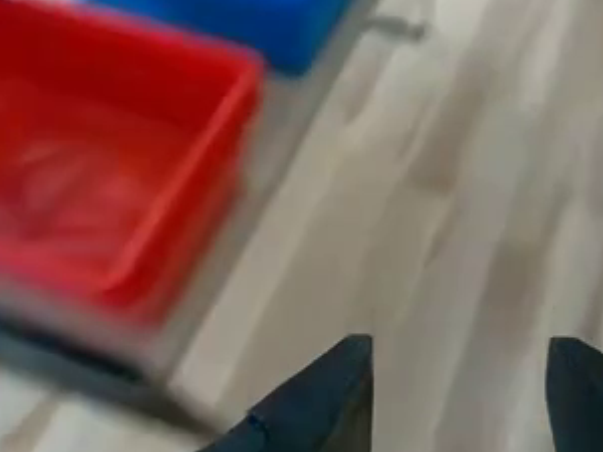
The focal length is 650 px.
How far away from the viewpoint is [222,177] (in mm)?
298

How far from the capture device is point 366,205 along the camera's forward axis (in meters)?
0.500

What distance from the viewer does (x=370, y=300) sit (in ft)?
1.492

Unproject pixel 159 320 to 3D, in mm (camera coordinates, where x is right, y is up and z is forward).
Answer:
(-58, -40, 287)

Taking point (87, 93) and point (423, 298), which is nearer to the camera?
point (87, 93)

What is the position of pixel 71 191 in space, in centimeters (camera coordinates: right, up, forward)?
(-10.6, 1.6, 32.9)

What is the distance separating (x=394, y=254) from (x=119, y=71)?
23.5 cm

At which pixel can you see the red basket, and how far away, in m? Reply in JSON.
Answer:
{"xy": [19, 141], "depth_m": 0.345}

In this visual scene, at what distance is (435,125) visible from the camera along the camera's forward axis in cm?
54.0

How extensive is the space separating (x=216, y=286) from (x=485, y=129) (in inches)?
12.58

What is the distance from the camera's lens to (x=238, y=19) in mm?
352

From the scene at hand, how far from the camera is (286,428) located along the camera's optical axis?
0.072m

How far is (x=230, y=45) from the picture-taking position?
37.2 cm

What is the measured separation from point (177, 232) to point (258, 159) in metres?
0.083

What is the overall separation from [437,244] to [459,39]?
0.228m

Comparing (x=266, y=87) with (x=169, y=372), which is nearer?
(x=169, y=372)

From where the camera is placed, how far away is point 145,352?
27.9 cm

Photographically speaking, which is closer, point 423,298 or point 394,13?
point 423,298
